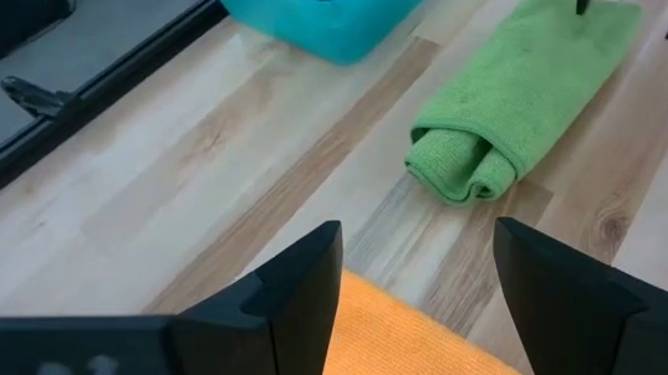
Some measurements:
Horizontal move in the image needed to bring the orange towel at pixel (394,349) to the green towel at pixel (496,117): right.
In image terms, the vertical direction the green towel at pixel (496,117) must move to reach the orange towel at pixel (394,349) is down.
